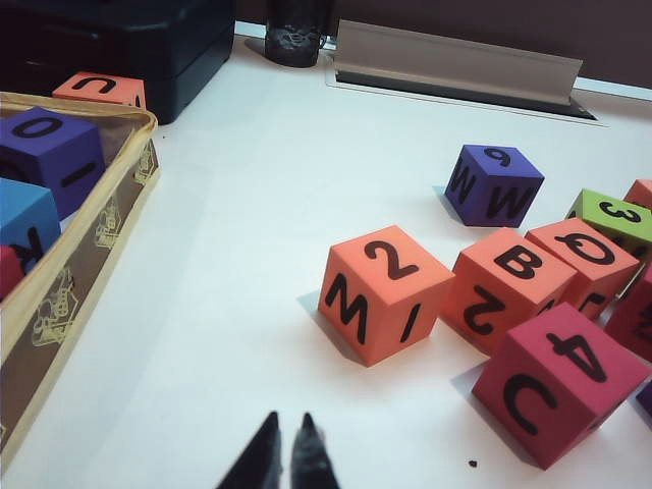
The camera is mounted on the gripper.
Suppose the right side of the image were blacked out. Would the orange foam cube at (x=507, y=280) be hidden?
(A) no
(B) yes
B

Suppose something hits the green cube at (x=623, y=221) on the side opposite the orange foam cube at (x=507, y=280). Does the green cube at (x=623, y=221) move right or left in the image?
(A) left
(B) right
A

